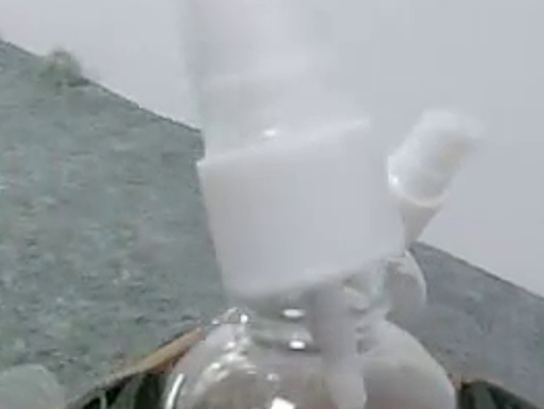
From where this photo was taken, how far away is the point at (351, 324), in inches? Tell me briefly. The point at (351, 324) is at a depth of 4.1in.
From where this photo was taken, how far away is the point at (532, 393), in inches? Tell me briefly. The point at (532, 393) is at a depth of 16.1in.
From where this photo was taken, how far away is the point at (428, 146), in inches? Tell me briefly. The point at (428, 146) is at a depth of 10.1in.
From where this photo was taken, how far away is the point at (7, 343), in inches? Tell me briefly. The point at (7, 343) is at a depth of 14.2in.
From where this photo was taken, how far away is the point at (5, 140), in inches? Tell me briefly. The point at (5, 140) is at a depth of 20.1in.
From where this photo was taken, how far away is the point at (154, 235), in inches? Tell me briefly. The point at (154, 235) is at a depth of 18.0in.
